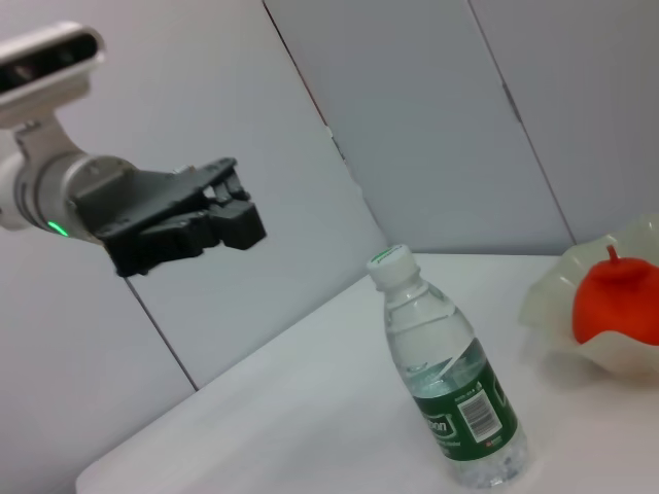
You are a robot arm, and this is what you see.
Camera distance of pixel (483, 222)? It's 33.3 in away.
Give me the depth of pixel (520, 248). Looks like 32.0 in.
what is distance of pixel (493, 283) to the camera It's roughly 29.6 in from the lens.
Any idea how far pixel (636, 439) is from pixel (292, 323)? 25.2 in or so.
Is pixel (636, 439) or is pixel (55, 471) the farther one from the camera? Pixel (55, 471).
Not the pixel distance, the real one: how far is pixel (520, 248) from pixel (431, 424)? Around 17.1 in.
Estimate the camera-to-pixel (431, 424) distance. I'd estimate 17.1 in.
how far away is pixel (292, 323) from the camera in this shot 39.1 in from the camera.
